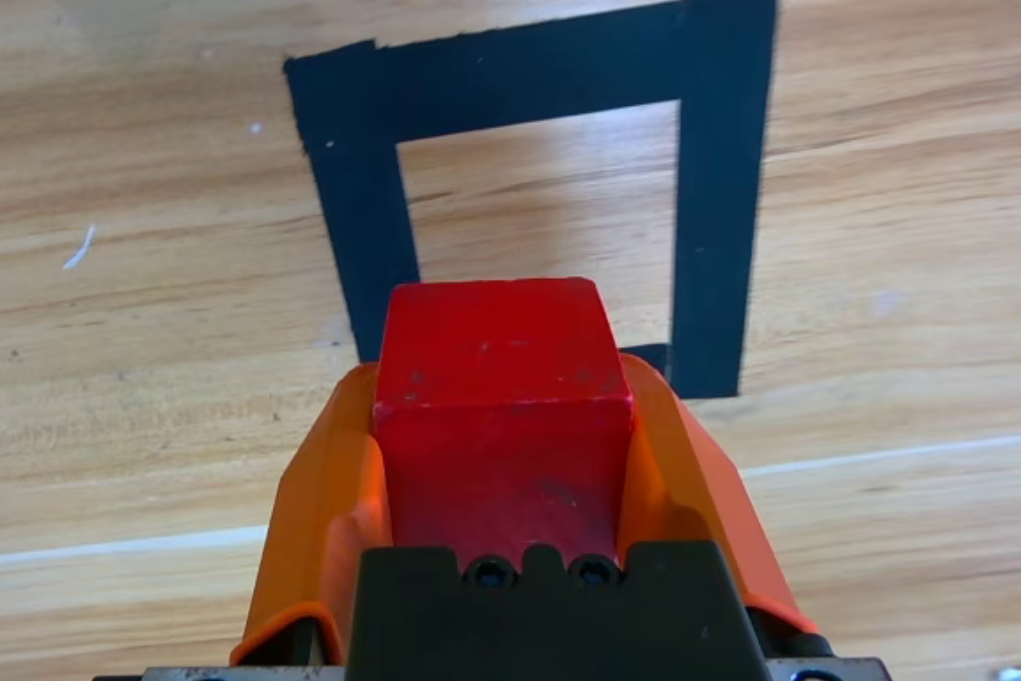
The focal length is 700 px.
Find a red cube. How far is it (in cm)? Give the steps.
Position in the image: (498, 403)
Edges: (372, 426), (635, 418)
Size in pixels = √((635 - 372)² + (426 - 418)²) = 263 px
True size ≈ 4.0 cm
Distance = focal length · true size / size in pixels = 700 · 4.0 / 263 = 10.6 cm
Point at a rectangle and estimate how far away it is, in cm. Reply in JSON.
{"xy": [718, 181], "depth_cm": 16.1}
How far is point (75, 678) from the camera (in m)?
0.252
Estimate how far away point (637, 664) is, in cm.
6.6
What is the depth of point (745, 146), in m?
0.157
